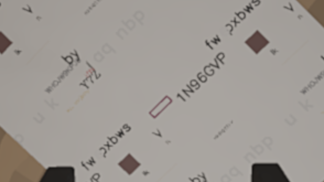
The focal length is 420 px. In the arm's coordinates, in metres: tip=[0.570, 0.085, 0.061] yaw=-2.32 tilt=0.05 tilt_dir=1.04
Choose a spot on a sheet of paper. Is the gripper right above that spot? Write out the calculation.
Sheet of paper: at (139, 45)
Spot straight below the gripper: (169, 85)
Gap right in the image ≈ -0.021 m
Gap up in the image ≈ 0.028 m
Image right, in the arm's axes = (cos(yaw), sin(yaw)) = (cos(-2.32), sin(-2.32)) = (-0.681, -0.732)
Image up, in the arm's axes = (-sin(yaw), cos(yaw)) = (0.732, -0.681)
Move = gap right · image right + gap up · image up = -0.021 · (-0.681, -0.732) + 0.028 · (0.732, -0.681) = (0.035, -0.004) m
New position = tip + move = (0.570, 0.085) + (0.035, -0.004) = (0.605, 0.081) m
Distance to move = √(0.035² + (-0.004)²) = 0.035 m
Lined up (within 0.02 m)? 0.035 ≥ 0.02, so no
